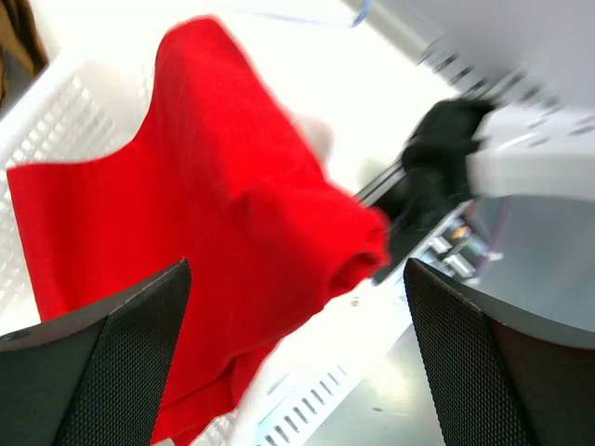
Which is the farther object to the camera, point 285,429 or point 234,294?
point 285,429

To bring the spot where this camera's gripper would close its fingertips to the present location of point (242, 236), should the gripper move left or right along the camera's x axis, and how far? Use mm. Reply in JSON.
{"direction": "left", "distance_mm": 32}

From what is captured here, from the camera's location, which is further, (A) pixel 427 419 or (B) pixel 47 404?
(A) pixel 427 419

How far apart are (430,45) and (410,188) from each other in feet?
0.940

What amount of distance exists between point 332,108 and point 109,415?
0.443 metres

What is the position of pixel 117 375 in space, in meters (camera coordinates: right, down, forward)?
(-0.047, 0.039, 0.092)

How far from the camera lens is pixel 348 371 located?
0.352 m

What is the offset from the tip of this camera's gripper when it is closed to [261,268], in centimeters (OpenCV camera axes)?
(-1.9, 0.6, 4.9)

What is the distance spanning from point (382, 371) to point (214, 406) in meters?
0.177

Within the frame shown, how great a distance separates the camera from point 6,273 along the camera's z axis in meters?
0.341

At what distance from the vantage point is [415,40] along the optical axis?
0.503 metres

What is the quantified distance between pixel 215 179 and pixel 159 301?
11.2cm

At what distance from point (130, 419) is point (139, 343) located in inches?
0.79

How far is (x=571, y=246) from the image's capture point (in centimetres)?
44.4

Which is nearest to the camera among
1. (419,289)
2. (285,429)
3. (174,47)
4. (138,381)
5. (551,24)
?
(138,381)

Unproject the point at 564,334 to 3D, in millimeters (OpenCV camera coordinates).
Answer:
(53, 22, 73)

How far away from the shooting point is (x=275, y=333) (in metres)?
0.195

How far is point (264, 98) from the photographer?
0.810 feet

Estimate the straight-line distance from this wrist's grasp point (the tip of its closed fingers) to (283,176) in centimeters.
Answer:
6.9

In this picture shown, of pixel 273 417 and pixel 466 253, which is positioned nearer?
pixel 273 417

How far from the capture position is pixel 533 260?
0.429 meters

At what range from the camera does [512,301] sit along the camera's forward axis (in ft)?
1.331

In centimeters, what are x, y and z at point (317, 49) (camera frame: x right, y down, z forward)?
(2.4, -24.7, 50.7)

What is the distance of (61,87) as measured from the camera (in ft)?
1.048

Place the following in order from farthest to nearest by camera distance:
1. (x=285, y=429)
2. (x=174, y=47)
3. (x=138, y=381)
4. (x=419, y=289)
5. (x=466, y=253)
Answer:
(x=466, y=253) > (x=285, y=429) > (x=174, y=47) > (x=419, y=289) > (x=138, y=381)

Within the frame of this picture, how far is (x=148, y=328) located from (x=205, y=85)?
189 mm

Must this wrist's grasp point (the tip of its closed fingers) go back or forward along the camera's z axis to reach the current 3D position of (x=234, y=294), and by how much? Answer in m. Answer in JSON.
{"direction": "forward", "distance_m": 0.069}
